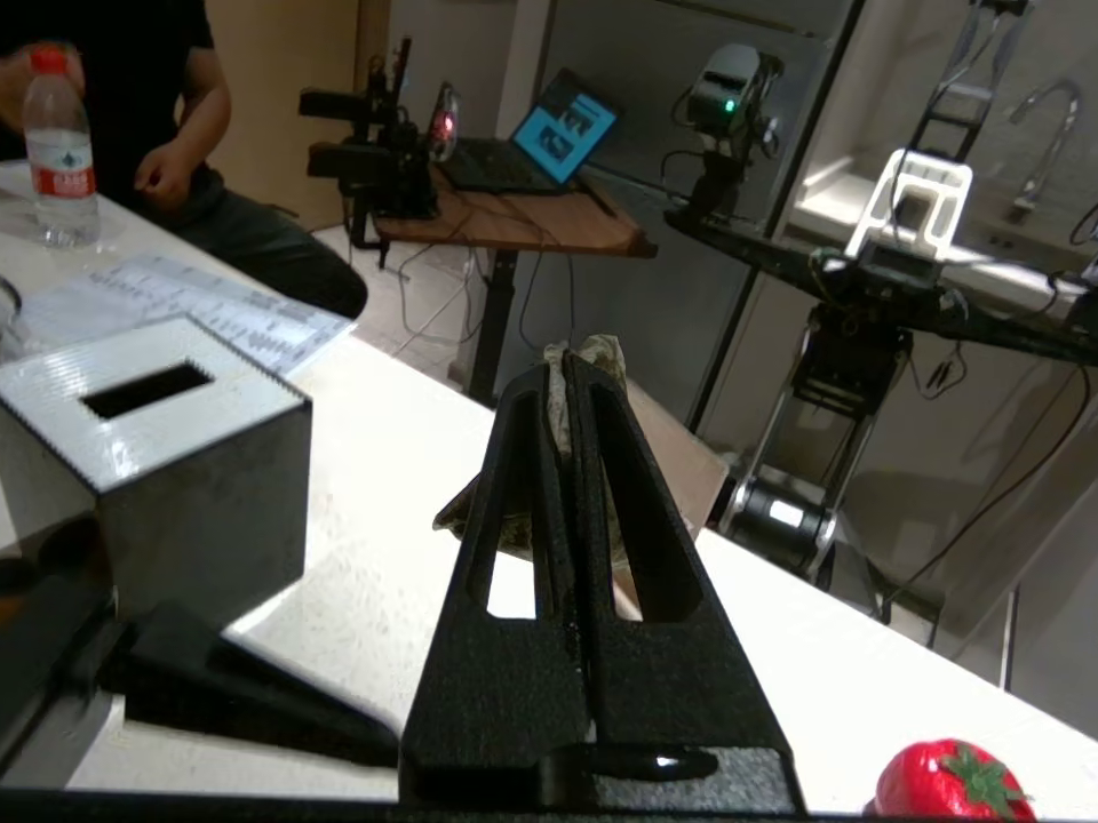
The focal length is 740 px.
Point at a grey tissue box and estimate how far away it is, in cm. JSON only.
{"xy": [166, 456], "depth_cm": 39.6}
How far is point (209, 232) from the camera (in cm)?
140.0
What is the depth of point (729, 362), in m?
1.683
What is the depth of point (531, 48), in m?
1.725
